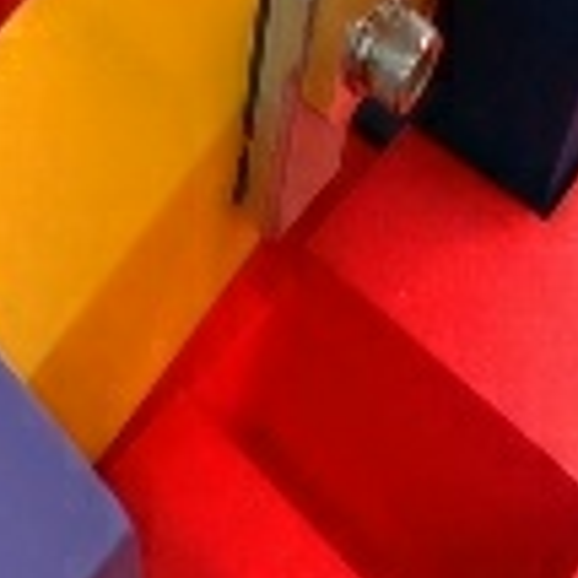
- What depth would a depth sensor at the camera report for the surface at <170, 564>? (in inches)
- 5.3 inches
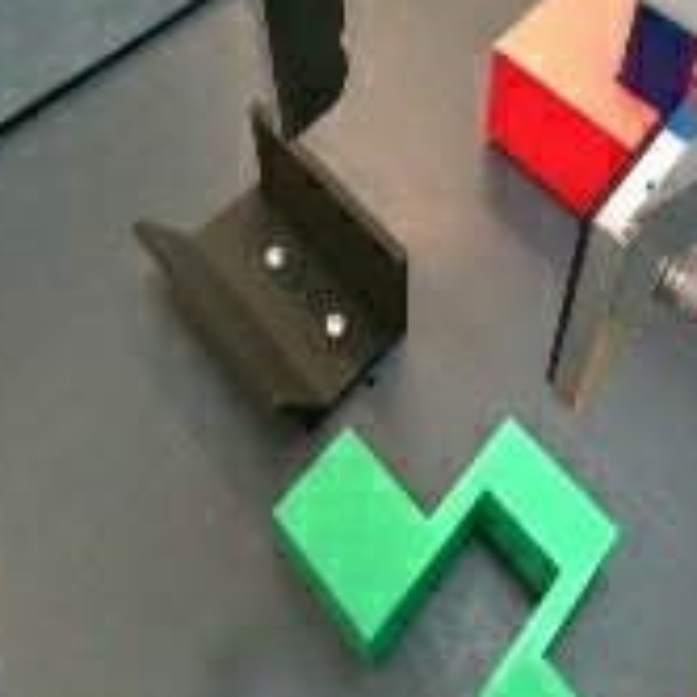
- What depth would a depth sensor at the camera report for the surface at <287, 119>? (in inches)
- 6.3 inches
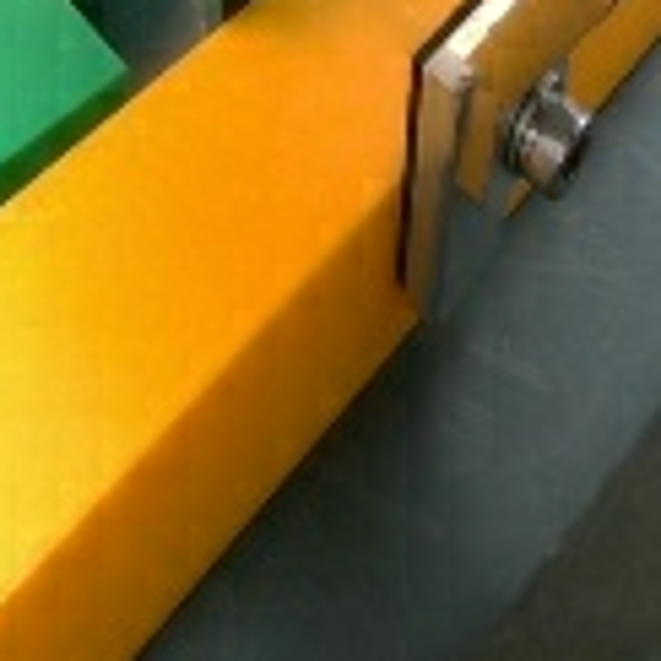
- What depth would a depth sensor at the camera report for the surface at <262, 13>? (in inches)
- 5.3 inches
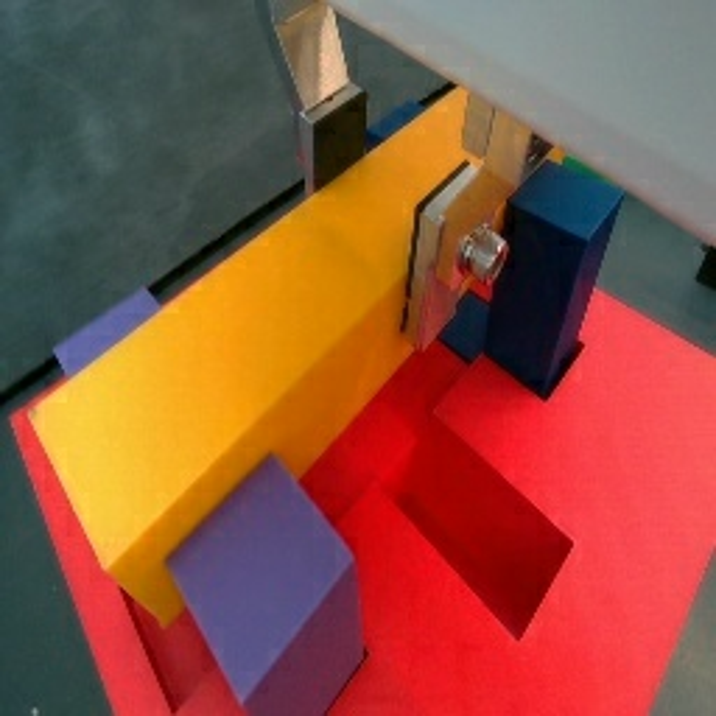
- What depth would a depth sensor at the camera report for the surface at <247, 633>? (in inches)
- 3.5 inches
